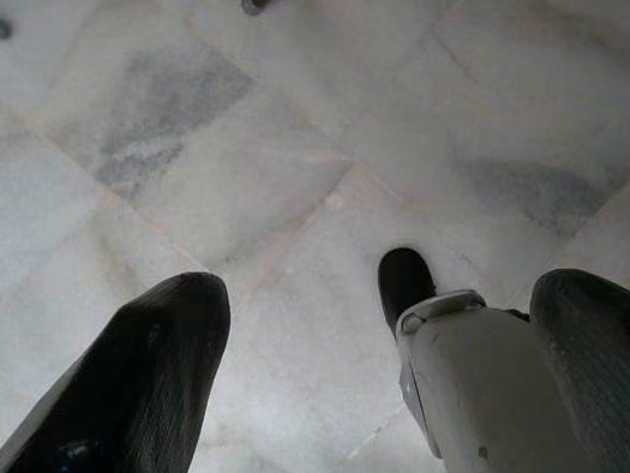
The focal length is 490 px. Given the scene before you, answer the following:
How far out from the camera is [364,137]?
65.8cm

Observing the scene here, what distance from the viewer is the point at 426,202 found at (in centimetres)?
64.3

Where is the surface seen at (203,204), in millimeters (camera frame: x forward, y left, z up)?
(691, 155, 43)

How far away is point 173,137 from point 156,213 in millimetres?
109

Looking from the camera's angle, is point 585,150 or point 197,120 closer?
point 585,150

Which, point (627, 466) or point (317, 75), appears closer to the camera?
point (627, 466)

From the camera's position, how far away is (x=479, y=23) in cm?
64.0

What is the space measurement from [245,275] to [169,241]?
11.9cm

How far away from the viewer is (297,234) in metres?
0.67

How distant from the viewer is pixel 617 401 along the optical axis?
0.07m

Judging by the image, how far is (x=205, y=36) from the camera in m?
0.70

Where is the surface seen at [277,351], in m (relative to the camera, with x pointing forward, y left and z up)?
(0.668, 0.051, -0.158)

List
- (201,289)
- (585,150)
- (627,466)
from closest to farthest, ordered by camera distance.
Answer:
1. (627,466)
2. (201,289)
3. (585,150)

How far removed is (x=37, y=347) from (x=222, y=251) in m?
0.31

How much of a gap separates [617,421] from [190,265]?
65.9cm

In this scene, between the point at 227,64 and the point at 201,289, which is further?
the point at 227,64

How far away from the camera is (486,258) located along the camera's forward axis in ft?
2.06

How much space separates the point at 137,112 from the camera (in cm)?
71.0

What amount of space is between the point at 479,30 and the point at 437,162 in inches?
7.21

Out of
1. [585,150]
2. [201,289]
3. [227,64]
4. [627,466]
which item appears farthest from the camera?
[227,64]

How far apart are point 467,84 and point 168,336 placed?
25.50 inches

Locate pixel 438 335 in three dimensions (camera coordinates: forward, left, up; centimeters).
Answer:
(26.3, -6.8, -5.5)

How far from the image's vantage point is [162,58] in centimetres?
70.6
